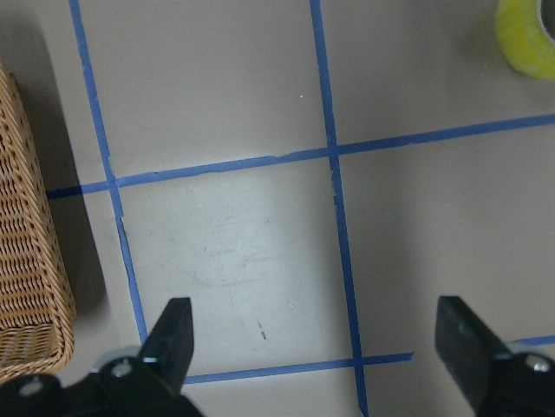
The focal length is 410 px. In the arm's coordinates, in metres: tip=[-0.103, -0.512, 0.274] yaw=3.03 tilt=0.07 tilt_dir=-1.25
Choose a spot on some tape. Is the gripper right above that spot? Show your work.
Tape: pixel (525, 22)
Going straight down, the gripper lands at: (308, 205)
Gap right in the image ≈ 0.187 m
Gap up in the image ≈ 0.164 m
Image right, in the arm's axes = (cos(yaw), sin(yaw)) = (cos(3.03), sin(3.03)) = (-0.994, 0.111)
Image up, in the arm's axes = (-sin(yaw), cos(yaw)) = (-0.111, -0.994)
Move = gap right × image right + gap up × image up = 0.187 × (-0.994, 0.111) + 0.164 × (-0.111, -0.994) = (-0.204, -0.142) m
Goal = tip + move = (-0.103, -0.512) + (-0.204, -0.142) = (-0.307, -0.654) m
Length of the move = √((-0.204)² + (-0.142)²) = 0.249 m
Lined up (within 0.02 m)? 0.249 ≥ 0.02, so no
